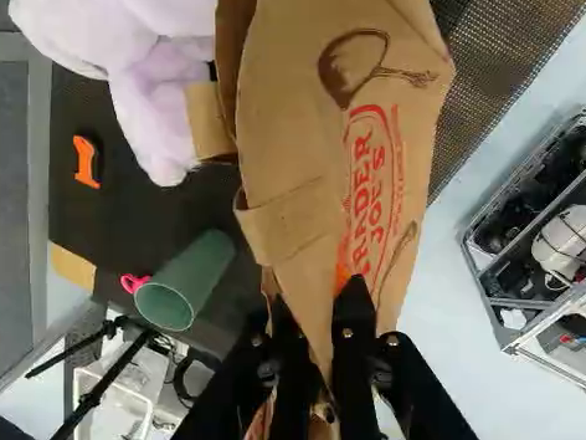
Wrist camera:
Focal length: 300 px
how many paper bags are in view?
Just one.
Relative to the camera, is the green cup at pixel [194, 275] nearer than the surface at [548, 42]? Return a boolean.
false
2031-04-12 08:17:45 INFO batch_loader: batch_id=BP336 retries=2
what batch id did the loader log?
The logged batch id is BP336.
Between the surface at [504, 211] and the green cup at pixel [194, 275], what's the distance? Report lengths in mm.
1004mm
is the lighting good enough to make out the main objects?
Yes, the scene is bright enough to see the main objects clearly.
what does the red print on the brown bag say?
It reads "Trader Joe's".
